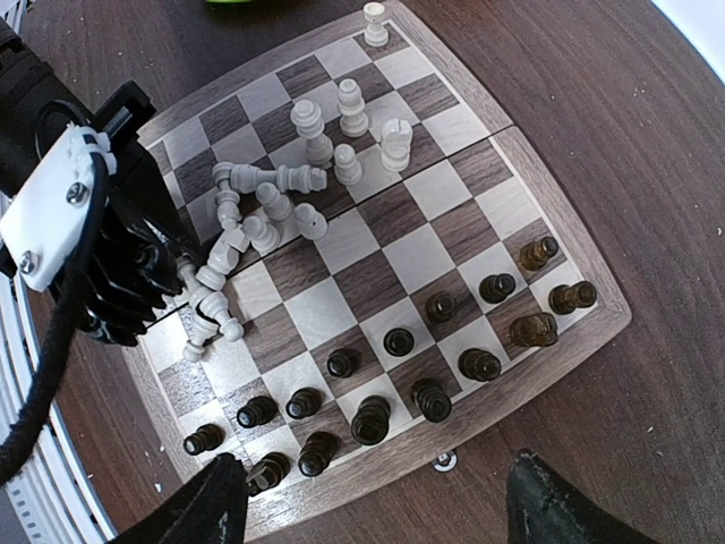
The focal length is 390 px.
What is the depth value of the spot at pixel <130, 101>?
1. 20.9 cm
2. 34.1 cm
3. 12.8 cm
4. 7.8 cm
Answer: 3
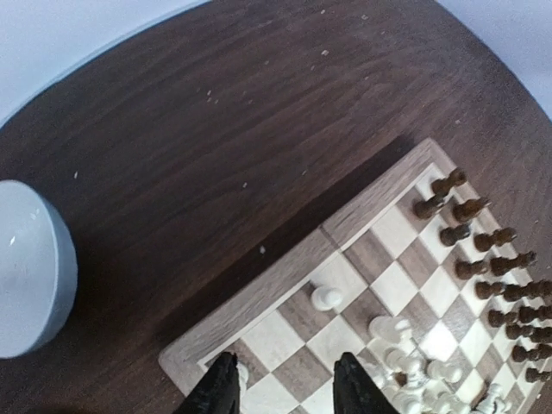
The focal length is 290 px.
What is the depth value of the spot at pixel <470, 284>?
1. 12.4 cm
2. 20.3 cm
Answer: 2
